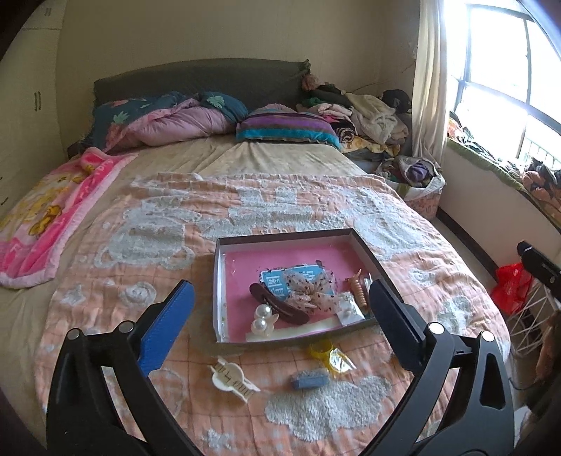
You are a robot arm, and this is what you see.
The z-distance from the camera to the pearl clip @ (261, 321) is 0.282m.
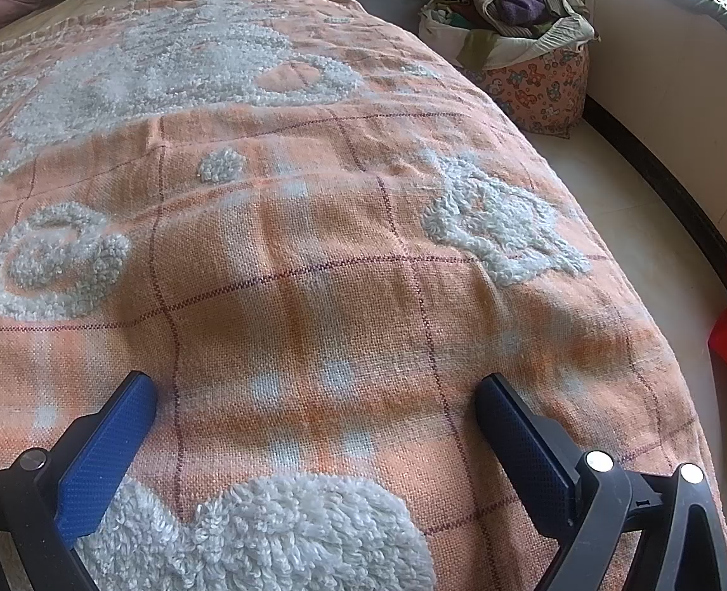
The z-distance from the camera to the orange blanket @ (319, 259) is 0.104m.
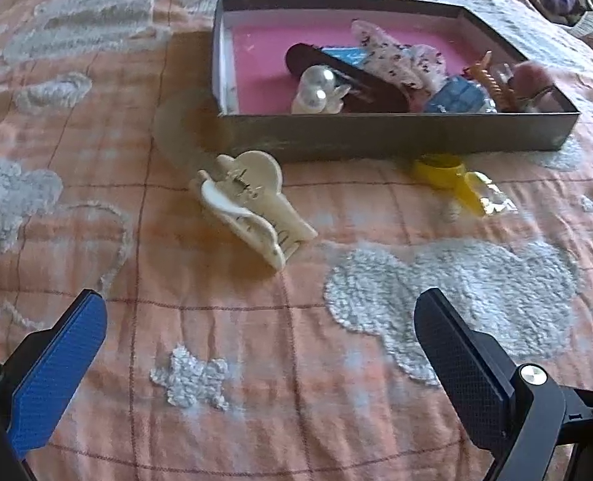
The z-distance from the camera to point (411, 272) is 0.205m.
